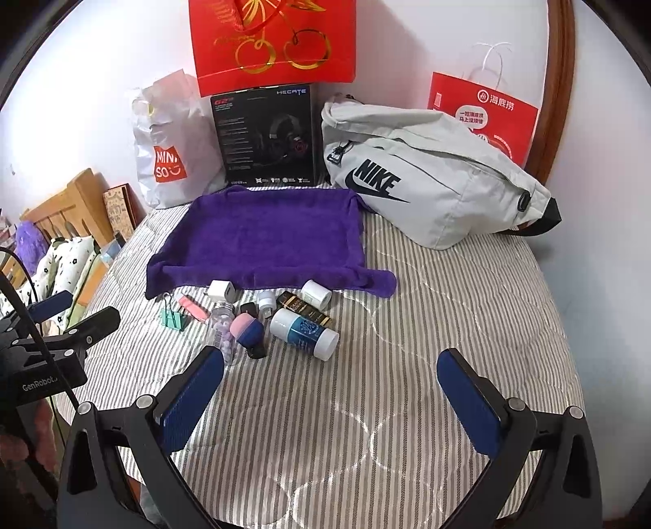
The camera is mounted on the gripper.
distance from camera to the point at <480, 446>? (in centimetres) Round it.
~6 cm

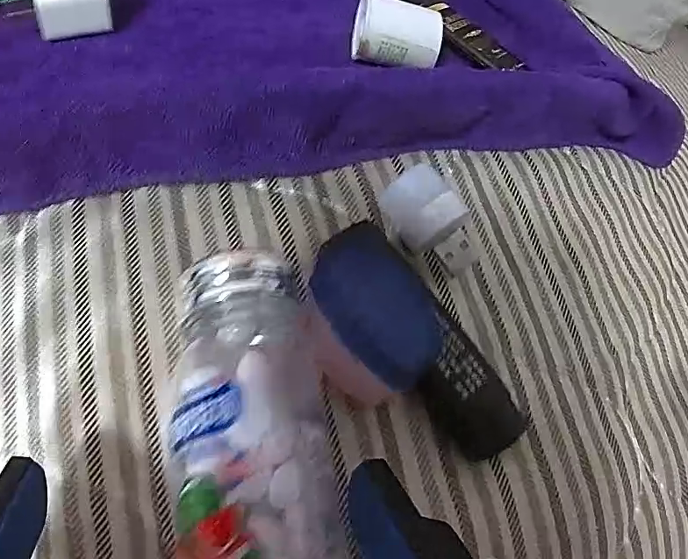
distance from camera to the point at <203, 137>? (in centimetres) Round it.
~15 cm

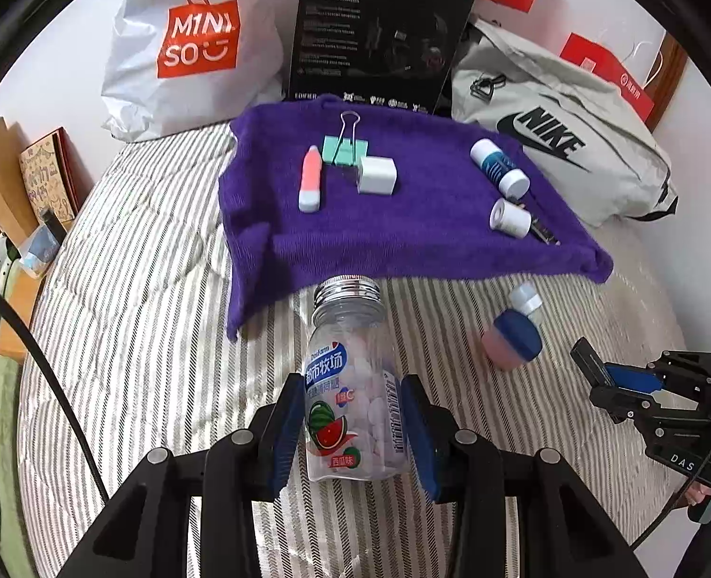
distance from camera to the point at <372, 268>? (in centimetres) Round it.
~18 cm

